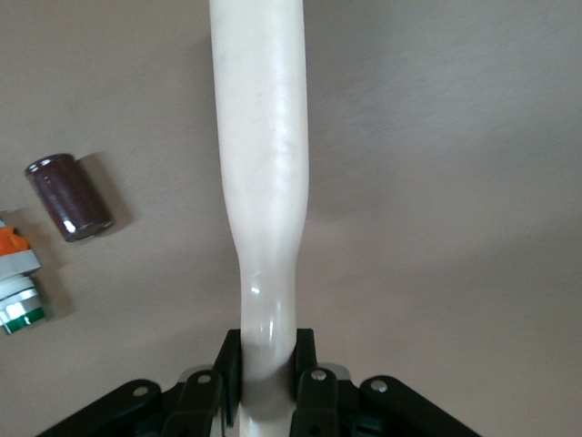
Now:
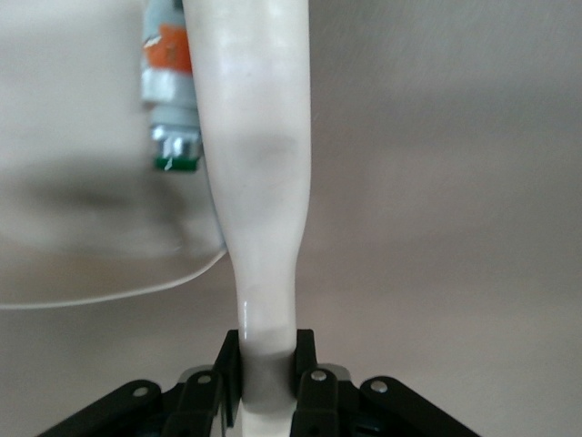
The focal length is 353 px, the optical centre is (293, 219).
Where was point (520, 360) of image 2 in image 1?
out of view
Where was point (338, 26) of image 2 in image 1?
[22, 207]
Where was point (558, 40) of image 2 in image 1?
[186, 185]
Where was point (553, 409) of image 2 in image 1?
out of view
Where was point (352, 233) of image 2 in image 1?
[81, 367]
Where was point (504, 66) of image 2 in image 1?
[153, 212]
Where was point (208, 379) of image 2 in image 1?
on the gripper
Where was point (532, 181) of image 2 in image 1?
[216, 299]
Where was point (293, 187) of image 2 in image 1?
moved
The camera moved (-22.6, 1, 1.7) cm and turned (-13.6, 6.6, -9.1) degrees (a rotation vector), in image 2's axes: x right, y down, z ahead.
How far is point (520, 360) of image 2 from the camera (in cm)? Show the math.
In image 1: out of view, so can't triangulate
Depth ≈ 25.6 cm
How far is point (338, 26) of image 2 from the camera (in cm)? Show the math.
In image 1: (22, 207)
Lens distortion: small
Corrected for the turn = (22, 207) rotated by (13.6, -6.6, 9.1) degrees = (-54, 60)
Shift in x = -54 - 338 = -392 px
Pixels from centre = -54 - 293 = -347 px
Depth = (focal length × move right - pixels from centre × move ahead) / shift = (353 × (-22.6) - (-347) × 1.7) / (-392) = (-7977.8 - (-589.9)) / (-392) = -7387.9 / (-392) = 18.8 cm
